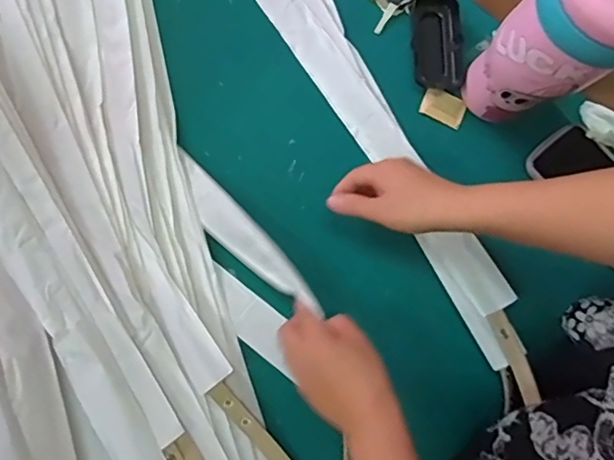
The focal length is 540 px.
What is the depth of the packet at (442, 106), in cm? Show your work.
Endpoints: (422, 98), (464, 117)
Physical span ≈ 5.1 cm
Apparent span = √((464 − 422)² + (117 − 98)²) = 46 px
Distance from the camera = focal length × physical span / apparent span = 540 × 5.1 / 46 = 59.9 cm
